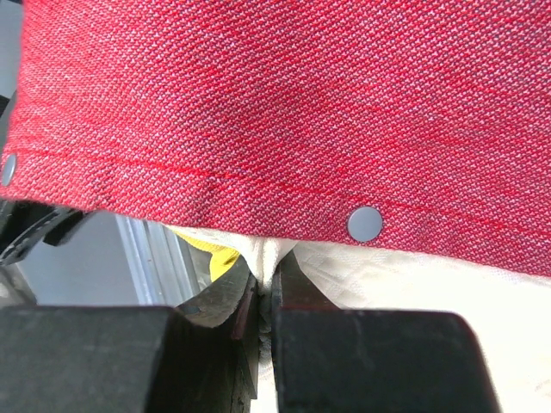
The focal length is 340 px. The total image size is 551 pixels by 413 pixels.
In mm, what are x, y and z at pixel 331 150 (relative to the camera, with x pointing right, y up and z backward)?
(15, 16, -100)

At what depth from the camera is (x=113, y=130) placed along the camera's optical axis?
9.5 cm

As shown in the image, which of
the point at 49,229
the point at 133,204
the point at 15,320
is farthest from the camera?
the point at 49,229

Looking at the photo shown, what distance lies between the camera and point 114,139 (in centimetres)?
9.5

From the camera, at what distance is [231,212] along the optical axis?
0.309 feet

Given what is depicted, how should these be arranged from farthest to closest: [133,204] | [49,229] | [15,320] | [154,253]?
[154,253] > [49,229] > [133,204] > [15,320]

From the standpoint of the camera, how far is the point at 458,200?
0.103 m

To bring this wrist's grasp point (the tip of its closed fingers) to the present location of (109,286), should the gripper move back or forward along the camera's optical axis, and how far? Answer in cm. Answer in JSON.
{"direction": "forward", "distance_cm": 26.8}

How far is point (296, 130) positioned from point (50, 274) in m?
0.514

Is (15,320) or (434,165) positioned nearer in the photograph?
(15,320)

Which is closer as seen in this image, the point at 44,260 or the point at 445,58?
the point at 445,58

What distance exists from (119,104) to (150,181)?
0.024 metres

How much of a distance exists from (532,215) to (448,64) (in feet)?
0.173

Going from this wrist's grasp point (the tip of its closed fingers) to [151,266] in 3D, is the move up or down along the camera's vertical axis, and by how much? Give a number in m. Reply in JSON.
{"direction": "down", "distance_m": 0.048}

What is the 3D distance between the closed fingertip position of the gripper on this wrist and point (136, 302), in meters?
0.308

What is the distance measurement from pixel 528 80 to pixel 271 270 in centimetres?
9.4

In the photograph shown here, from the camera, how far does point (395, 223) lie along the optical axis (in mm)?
100

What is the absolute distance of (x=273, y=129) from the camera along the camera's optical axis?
97 mm

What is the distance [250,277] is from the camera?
0.101 metres

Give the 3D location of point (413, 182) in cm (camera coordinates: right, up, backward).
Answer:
(3.9, 0.7, -10.1)

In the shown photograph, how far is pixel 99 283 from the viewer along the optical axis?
1.405ft

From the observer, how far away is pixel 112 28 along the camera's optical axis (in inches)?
3.70

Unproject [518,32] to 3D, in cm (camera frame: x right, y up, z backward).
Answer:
(6.7, 4.9, -9.5)

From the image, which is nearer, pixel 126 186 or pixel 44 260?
pixel 126 186

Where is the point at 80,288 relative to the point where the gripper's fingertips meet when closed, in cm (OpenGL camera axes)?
(-26.6, -9.4, -30.0)

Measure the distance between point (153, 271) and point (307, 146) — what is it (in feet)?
1.042
